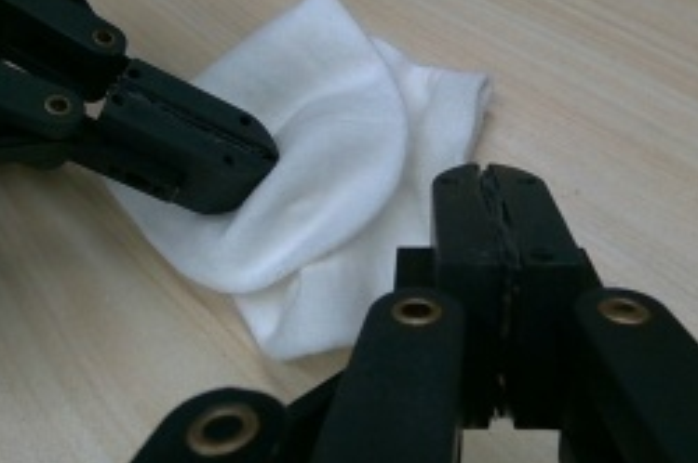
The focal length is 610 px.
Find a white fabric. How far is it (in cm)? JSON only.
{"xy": [369, 115], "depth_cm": 15.8}
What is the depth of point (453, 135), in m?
0.162
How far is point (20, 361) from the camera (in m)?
0.146
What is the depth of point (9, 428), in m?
0.137
